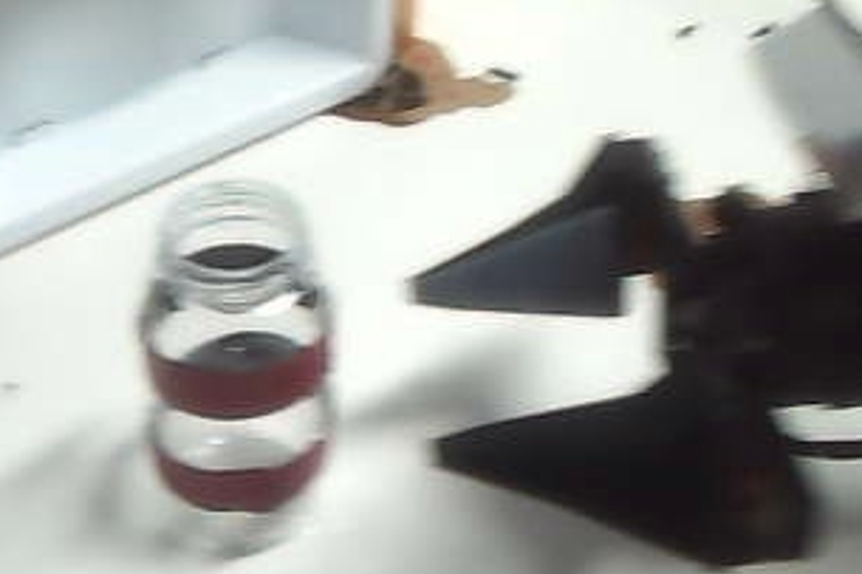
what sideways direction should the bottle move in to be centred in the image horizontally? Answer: right
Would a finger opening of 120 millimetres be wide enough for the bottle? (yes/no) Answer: yes
